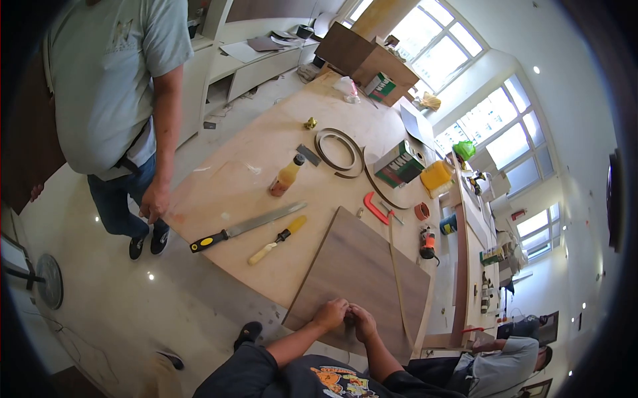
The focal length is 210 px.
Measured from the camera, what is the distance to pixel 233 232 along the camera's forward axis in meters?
0.557

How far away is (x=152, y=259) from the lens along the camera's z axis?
969 millimetres

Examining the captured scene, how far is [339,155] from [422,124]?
5.129 ft

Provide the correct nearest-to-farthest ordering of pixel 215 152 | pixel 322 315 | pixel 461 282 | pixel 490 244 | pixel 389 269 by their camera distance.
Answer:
1. pixel 322 315
2. pixel 215 152
3. pixel 389 269
4. pixel 461 282
5. pixel 490 244

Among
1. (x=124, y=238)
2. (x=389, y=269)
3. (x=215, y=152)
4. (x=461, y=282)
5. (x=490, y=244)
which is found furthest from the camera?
(x=490, y=244)

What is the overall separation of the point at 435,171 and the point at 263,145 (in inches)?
43.53

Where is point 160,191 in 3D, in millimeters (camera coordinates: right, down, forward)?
(-390, -23, 424)

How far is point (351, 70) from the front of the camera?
145.4 centimetres

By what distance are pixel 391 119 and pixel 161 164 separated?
1619 mm

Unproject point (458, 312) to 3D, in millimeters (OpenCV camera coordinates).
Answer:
(1105, 839, 1068)

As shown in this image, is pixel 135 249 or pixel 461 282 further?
pixel 461 282

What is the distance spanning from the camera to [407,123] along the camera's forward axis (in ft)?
5.392

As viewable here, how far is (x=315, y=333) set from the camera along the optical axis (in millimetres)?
469

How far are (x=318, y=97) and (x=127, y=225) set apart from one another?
1.412 metres

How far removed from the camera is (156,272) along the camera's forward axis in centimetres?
94.7

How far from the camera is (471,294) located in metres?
1.019

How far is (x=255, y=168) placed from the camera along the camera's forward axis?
69.7 cm

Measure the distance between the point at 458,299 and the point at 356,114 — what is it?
160.2cm

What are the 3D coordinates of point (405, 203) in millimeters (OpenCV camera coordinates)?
(508, 15, 1027)

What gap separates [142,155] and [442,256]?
337.5 centimetres

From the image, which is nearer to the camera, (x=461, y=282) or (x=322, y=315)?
(x=322, y=315)

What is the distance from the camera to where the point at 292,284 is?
57.9 centimetres

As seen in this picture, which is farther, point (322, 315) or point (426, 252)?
point (426, 252)
